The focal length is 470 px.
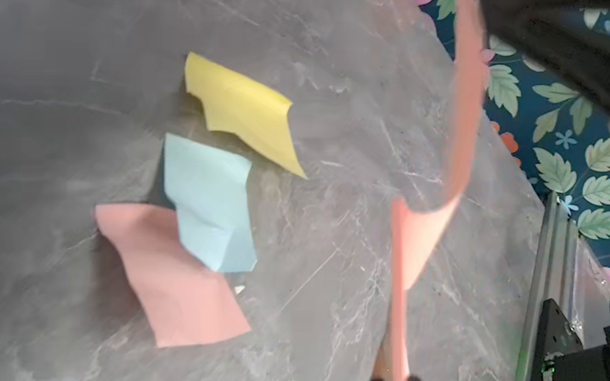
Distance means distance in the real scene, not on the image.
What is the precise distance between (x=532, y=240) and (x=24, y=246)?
0.517 m

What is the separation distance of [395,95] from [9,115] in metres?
0.321

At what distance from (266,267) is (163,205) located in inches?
2.60

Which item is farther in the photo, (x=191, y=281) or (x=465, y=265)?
(x=465, y=265)

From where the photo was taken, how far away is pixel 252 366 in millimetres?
263

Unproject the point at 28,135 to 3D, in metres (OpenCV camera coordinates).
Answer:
(-0.118, -0.025, 0.236)

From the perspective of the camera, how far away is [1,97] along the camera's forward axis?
235 millimetres

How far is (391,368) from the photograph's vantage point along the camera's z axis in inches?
3.60

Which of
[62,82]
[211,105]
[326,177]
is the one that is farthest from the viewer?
[326,177]

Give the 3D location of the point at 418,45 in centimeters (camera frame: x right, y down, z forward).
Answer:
(13.8, -16.7, 54.7)

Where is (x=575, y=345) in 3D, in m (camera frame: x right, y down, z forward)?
(0.302, 0.164, 0.496)

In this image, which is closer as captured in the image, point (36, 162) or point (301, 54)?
point (36, 162)

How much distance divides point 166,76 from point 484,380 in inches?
12.67

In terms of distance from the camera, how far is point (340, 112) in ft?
1.289

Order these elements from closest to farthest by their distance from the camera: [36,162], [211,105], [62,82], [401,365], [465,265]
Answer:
[401,365], [36,162], [62,82], [211,105], [465,265]

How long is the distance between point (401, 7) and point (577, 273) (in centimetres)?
40.9

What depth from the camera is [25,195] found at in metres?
0.227

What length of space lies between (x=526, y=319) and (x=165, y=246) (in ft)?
1.246

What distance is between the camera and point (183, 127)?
0.952ft

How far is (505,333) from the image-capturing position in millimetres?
433

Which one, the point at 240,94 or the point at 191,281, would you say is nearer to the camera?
the point at 191,281

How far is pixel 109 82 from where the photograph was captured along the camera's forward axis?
0.888 feet

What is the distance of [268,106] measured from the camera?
1.099 feet
